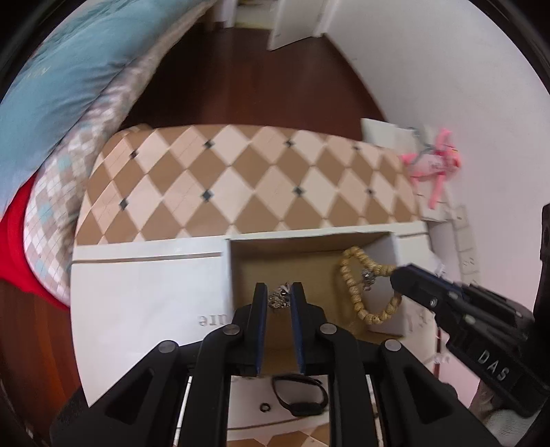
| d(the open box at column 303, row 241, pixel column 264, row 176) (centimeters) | 12 |
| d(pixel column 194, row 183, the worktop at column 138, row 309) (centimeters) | 17 |
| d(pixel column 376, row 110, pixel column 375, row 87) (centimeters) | 16 |
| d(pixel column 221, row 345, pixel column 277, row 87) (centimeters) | 127 |
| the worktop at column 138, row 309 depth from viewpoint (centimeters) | 20 |
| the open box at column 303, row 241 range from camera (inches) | 8 |
